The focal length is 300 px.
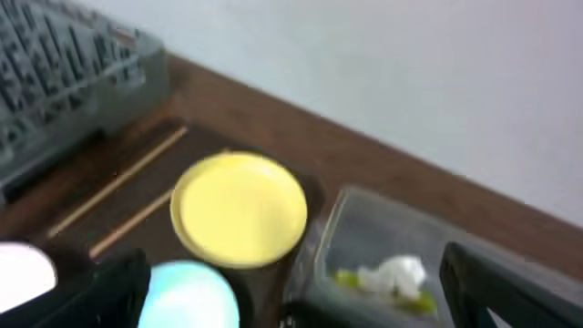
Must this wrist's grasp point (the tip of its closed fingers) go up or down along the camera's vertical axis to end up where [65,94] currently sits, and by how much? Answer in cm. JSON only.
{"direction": "up", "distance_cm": 12.2}

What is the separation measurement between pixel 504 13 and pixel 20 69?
0.770 meters

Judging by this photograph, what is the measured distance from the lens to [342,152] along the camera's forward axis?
559 millimetres

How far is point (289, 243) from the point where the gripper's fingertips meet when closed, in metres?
0.305

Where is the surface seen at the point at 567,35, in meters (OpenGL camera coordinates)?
(0.372, 0.170, -0.393)

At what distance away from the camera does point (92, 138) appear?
440 millimetres

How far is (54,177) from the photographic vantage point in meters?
0.399

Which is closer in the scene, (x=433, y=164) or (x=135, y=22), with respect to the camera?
(x=433, y=164)

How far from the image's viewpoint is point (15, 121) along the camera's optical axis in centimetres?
33.1

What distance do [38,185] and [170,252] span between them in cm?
20.3

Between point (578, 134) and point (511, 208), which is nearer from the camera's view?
point (578, 134)

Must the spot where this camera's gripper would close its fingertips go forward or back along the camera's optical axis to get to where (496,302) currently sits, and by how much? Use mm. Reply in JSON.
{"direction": "back", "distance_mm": 28}

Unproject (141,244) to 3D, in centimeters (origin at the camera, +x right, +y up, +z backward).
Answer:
(-18.1, -10.1, -36.1)

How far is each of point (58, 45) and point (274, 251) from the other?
585 millimetres

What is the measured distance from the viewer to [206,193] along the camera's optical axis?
0.427m

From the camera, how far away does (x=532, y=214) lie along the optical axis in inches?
21.63

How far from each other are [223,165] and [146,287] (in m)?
0.367

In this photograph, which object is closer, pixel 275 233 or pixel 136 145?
pixel 275 233

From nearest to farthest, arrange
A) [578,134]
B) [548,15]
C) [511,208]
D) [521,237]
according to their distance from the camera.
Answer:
[548,15] < [578,134] < [521,237] < [511,208]

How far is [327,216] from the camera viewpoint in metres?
0.445

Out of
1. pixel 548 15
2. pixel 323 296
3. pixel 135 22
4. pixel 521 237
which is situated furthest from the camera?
pixel 135 22

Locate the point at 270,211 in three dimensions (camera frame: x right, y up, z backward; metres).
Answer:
(-0.027, -0.071, -0.428)

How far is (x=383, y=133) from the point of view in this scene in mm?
590

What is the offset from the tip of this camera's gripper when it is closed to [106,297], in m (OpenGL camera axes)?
(-0.048, -0.001, 0.018)

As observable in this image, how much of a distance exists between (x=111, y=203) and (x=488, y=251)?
0.479 m

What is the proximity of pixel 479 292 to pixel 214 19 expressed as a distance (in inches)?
24.83

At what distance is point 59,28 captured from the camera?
0.565 metres
